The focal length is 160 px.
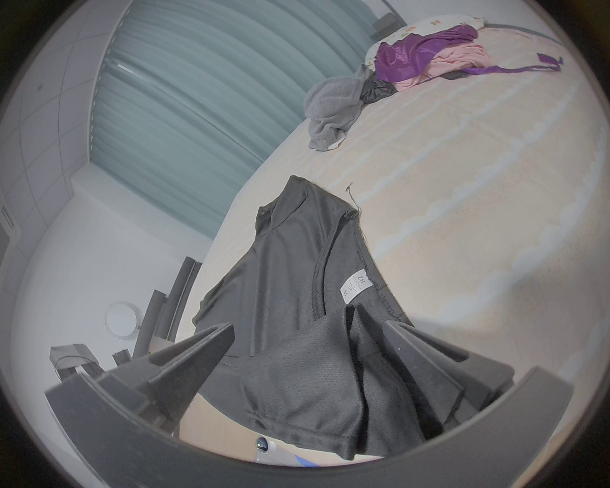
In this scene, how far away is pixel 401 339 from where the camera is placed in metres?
0.068

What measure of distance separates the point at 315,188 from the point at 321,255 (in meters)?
0.123

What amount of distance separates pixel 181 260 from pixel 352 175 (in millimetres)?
2666

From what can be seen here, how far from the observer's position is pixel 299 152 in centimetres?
53.1

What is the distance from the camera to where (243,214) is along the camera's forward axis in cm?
67.7

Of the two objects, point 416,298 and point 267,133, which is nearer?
point 416,298

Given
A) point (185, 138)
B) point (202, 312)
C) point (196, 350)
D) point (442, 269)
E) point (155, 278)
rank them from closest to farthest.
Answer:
point (196, 350)
point (442, 269)
point (202, 312)
point (185, 138)
point (155, 278)

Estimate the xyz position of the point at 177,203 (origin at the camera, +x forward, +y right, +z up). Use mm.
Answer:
(1952, -1822, 581)

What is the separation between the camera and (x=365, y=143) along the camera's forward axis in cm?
25.2

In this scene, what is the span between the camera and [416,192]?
14.1cm

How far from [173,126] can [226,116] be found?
626 millimetres

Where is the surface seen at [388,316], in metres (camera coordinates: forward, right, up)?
(0.111, 0.064, -0.055)

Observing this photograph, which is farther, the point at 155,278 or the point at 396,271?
the point at 155,278

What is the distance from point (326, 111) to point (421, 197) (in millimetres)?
329

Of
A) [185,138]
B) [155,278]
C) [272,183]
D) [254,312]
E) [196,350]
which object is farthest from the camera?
[155,278]

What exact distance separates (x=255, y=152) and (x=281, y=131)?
33.8 cm

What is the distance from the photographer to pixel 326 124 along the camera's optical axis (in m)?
0.313

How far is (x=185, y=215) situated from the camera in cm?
214.2

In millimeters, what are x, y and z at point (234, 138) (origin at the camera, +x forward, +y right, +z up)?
(1374, -687, 1038)

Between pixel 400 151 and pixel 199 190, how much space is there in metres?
2.282

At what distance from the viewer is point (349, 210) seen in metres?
0.187

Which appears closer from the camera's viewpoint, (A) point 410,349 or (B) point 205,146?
(A) point 410,349

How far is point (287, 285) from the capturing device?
0.713 ft
